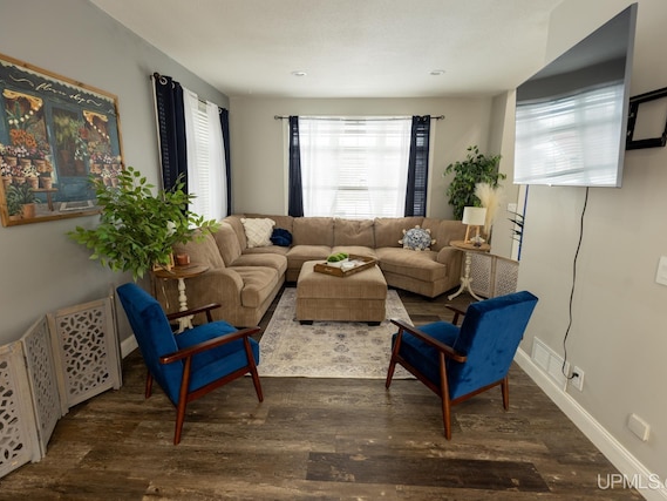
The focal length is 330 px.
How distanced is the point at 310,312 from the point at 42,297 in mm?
2001

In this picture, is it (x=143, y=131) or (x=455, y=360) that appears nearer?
(x=455, y=360)

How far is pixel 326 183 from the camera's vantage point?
513 cm

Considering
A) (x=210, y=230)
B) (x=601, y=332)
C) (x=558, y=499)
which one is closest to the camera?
(x=558, y=499)

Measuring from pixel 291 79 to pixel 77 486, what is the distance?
398 cm

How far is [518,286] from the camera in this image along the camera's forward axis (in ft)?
8.75

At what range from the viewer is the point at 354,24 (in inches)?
95.7

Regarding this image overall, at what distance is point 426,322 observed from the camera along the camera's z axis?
3.36 meters

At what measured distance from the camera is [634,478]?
1588 millimetres

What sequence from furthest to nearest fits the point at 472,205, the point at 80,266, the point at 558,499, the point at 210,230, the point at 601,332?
1. the point at 472,205
2. the point at 210,230
3. the point at 80,266
4. the point at 601,332
5. the point at 558,499

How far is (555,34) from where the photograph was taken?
2.24 meters

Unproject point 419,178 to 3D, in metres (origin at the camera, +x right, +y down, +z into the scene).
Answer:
(1.30, -1.09, 4.98)

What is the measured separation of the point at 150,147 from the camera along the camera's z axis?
115 inches

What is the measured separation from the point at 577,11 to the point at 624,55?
0.97 m

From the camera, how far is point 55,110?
193cm

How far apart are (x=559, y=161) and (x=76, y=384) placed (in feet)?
10.3

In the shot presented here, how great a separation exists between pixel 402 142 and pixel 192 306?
3.73 m

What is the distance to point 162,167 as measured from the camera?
10.2ft

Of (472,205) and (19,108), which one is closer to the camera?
(19,108)

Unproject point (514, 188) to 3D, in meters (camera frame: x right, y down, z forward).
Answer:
(2.25, -0.78, 4.10)

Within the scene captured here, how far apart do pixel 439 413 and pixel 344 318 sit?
1328 millimetres

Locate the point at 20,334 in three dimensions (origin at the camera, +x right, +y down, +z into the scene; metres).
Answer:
(-1.72, 0.46, 1.78)

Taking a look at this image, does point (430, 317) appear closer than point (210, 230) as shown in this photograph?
No
